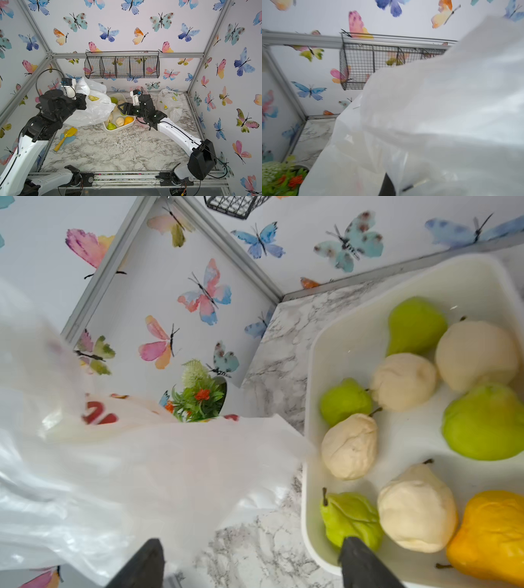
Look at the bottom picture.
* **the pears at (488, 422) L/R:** right
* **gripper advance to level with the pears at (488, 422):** 5.8 in
